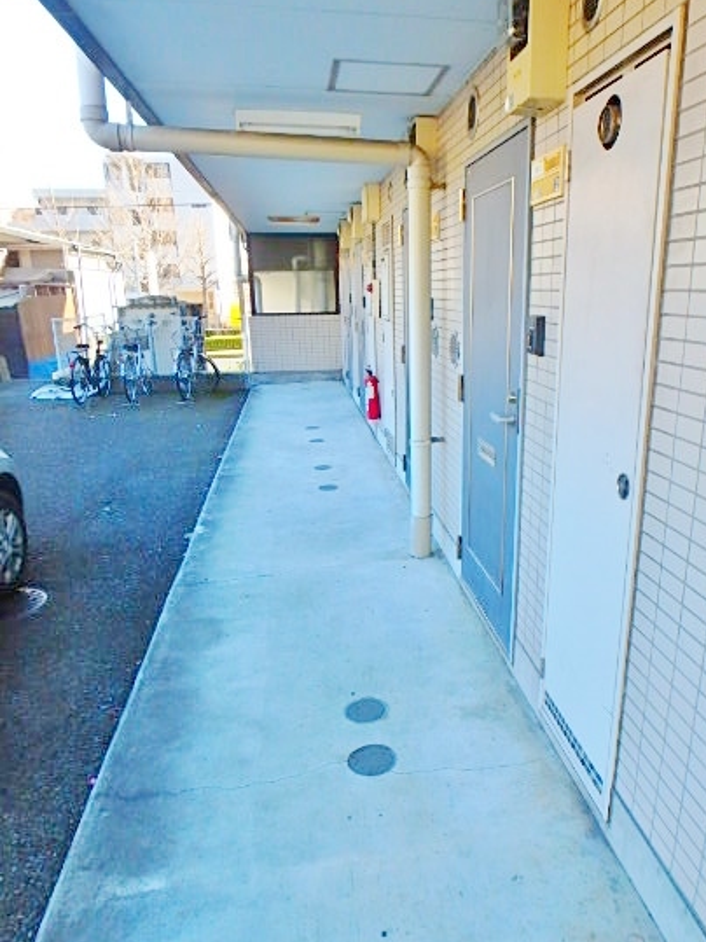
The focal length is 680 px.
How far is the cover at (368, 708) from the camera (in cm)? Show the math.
Edge pixels: (344, 712), (387, 708)
Physical span ≈ 16.2 cm
Apparent span = √((387 − 344)² + (712 − 708)²) = 43 px
Distance from the camera = focal length × physical span / apparent span = 680 × 16.2 / 43 = 256.2 cm
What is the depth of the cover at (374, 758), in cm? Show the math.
Edge pixels: (347, 760), (396, 760)
Physical span ≈ 16.9 cm
Apparent span = 396 − 347 = 49 px
Distance from the camera = focal length × physical span / apparent span = 680 × 16.9 / 49 = 234.5 cm
